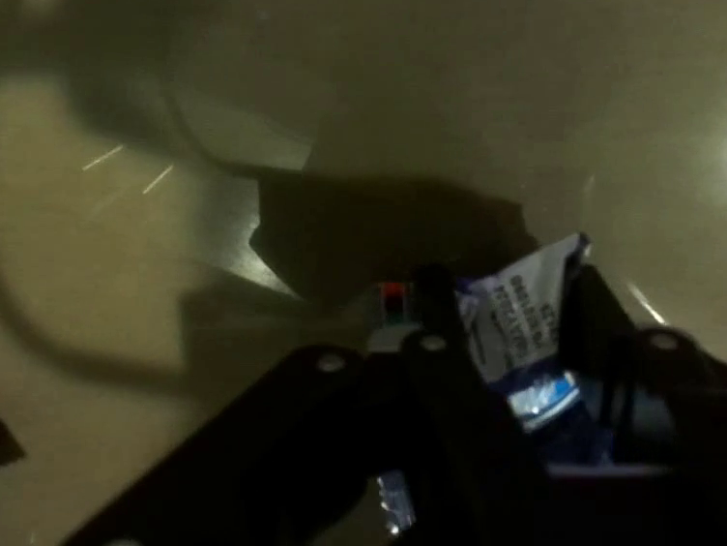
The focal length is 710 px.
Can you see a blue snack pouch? yes
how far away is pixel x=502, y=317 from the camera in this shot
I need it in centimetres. 15.7 cm
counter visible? yes
